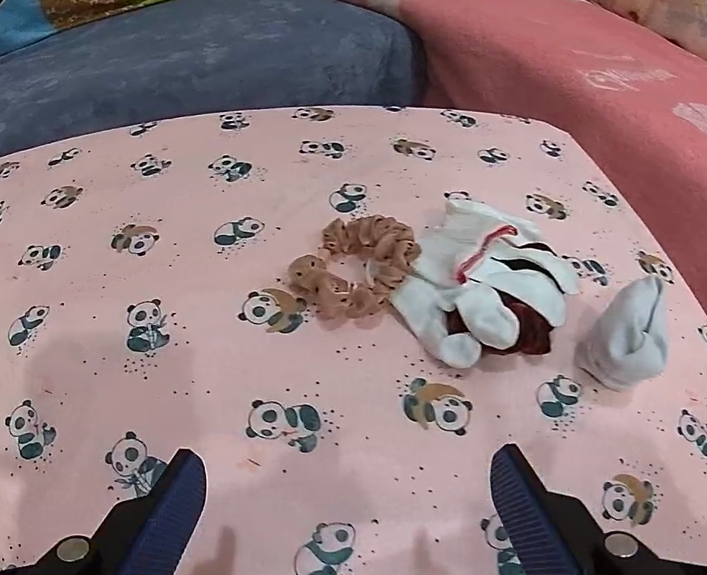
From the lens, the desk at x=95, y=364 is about 219 millimetres away.
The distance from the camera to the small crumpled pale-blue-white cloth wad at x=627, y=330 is 201 millimetres.
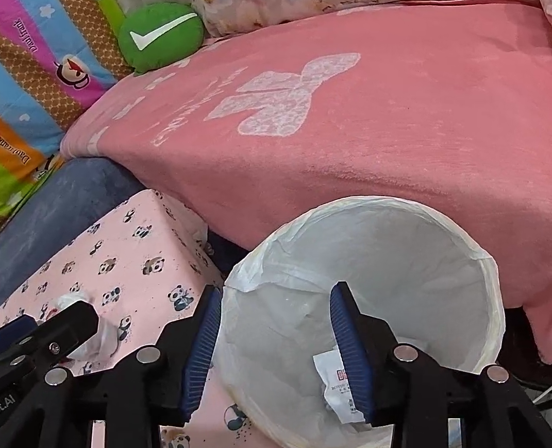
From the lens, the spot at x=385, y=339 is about 88 millimetres away.
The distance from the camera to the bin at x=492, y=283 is 203 millimetres.
